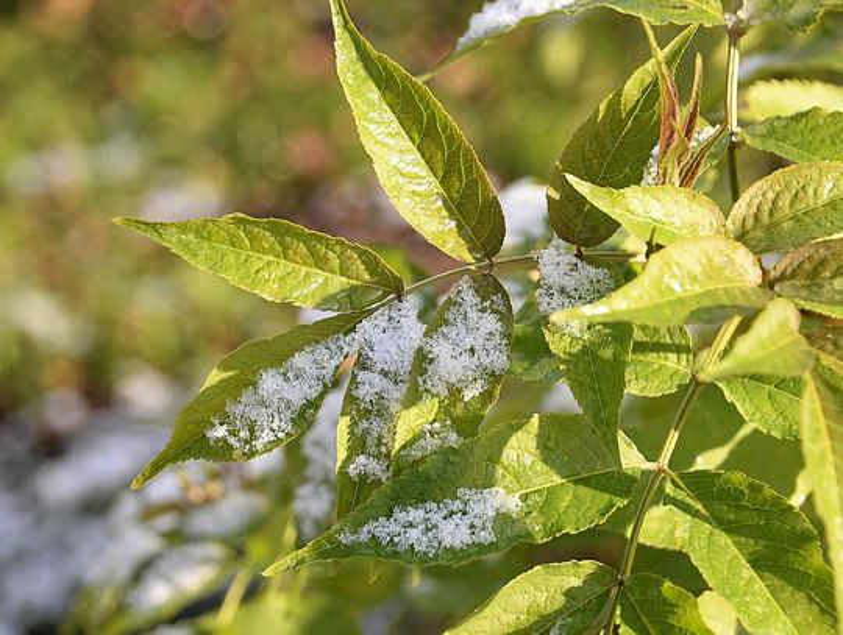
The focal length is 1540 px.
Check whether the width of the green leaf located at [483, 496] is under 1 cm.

no

